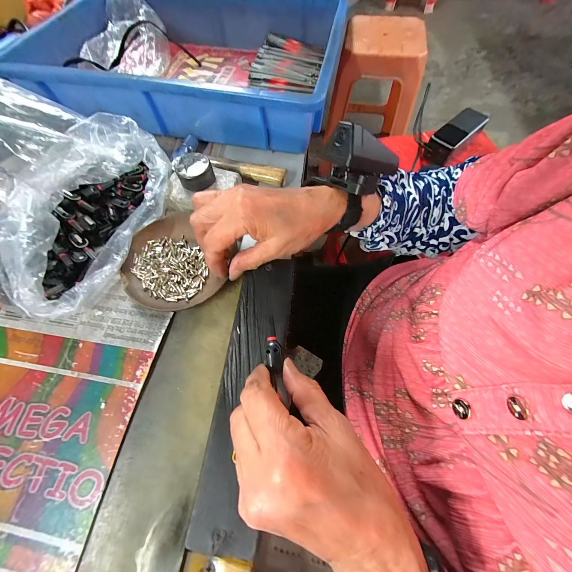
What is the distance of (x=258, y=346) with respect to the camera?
0.720 feet

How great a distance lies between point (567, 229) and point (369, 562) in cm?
20.8

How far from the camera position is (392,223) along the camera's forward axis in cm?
26.0

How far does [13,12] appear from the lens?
1.369 ft

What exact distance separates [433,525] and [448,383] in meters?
0.119

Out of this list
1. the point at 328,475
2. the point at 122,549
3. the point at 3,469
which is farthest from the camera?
the point at 3,469

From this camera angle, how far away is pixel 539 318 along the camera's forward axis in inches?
5.59

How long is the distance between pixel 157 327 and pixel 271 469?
17.1 centimetres

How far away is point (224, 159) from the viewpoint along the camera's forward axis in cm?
31.4

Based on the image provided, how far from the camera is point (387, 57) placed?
0.814 metres

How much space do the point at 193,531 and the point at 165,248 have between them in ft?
0.777

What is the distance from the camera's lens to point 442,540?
7.46 inches

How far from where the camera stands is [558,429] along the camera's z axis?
0.126 m

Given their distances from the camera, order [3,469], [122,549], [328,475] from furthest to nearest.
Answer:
[3,469] > [122,549] > [328,475]

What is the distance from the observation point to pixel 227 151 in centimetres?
34.8

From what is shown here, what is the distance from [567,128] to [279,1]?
45.5cm

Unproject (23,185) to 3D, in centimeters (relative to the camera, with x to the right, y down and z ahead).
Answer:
(-25.3, -9.7, 23.6)

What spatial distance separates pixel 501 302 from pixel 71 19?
0.661 metres

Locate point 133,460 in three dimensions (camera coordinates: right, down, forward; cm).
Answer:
(-11.9, 13.6, 19.1)

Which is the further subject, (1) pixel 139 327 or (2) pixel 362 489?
(1) pixel 139 327

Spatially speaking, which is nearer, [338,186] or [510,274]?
[510,274]

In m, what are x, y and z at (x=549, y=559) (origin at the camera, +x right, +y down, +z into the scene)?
(0.131, 0.136, 0.122)

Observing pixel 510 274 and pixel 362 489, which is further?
pixel 510 274
